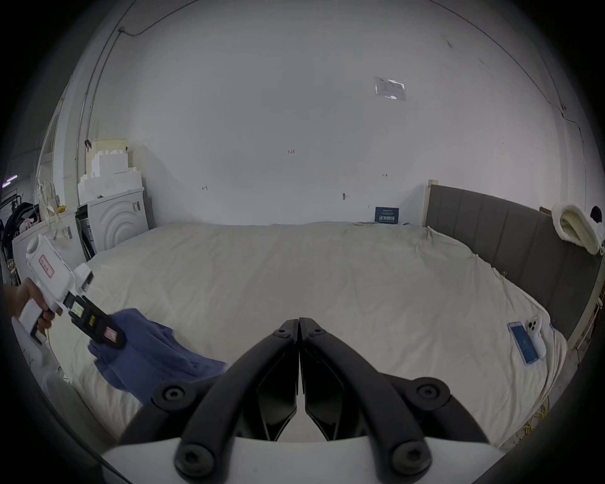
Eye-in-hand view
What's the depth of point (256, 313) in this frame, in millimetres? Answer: Around 385 millimetres
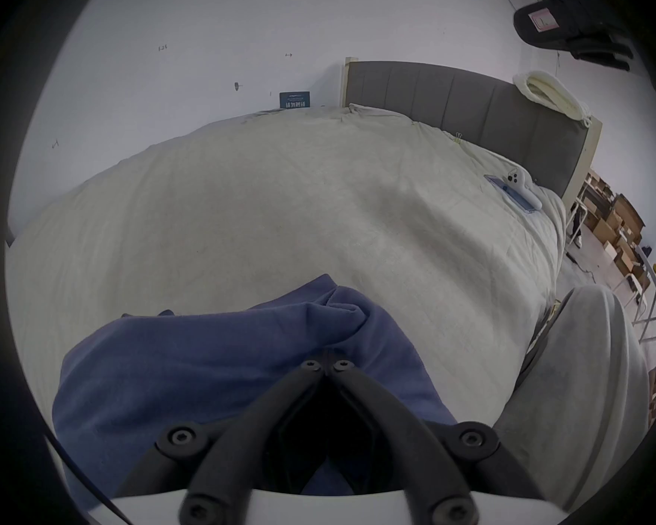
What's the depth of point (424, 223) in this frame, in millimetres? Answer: Around 249 millimetres
